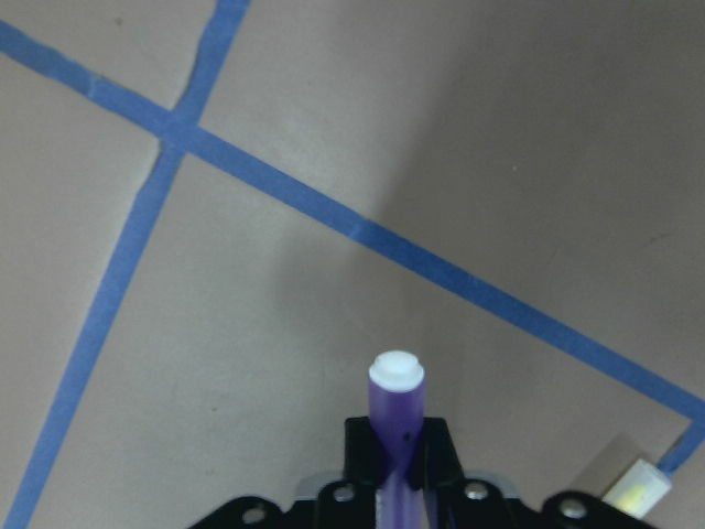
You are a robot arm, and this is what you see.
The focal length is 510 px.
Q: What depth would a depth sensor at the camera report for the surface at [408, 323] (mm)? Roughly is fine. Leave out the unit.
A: 201
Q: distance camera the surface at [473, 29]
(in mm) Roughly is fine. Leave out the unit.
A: 168
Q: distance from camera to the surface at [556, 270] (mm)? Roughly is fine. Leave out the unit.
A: 194
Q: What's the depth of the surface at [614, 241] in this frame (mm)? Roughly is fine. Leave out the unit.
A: 191
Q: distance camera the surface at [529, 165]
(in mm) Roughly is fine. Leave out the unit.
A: 182
